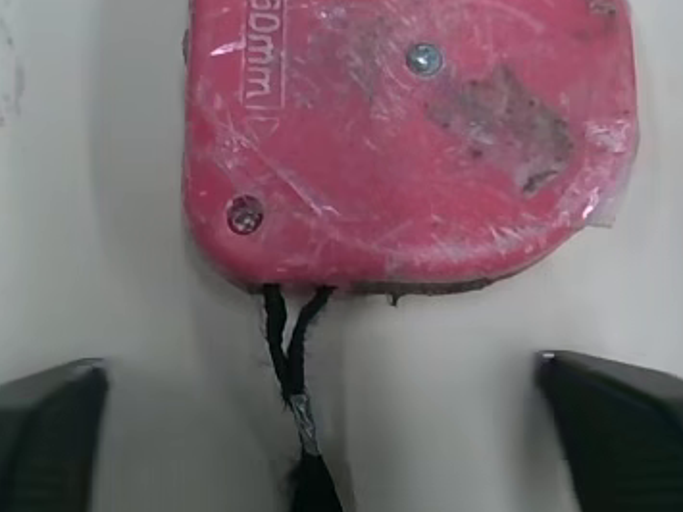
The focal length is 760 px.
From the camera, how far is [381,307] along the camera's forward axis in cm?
10.7

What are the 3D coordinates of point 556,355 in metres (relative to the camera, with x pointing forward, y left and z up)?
(0.103, -0.029, -0.013)

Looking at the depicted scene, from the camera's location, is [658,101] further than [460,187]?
Yes

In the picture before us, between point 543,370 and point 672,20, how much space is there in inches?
2.35

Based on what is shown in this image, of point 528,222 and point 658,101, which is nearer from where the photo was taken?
point 528,222

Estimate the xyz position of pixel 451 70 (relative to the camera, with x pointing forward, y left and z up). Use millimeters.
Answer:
(99, -14, 24)

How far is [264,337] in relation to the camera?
0.339ft

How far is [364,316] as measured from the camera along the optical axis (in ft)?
0.349

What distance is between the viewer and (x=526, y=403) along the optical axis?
107 mm

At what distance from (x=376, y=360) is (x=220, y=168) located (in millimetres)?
35

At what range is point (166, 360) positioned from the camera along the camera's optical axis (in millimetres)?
102

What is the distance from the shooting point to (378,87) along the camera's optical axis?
0.318 ft

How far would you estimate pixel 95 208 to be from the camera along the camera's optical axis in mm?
107

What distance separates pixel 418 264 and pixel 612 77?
37 mm

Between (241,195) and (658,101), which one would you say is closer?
(241,195)

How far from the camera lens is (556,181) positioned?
0.099 meters

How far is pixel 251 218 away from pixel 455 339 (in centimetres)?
3.5

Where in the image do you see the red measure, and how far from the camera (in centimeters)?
(401,76), 9.8 centimeters
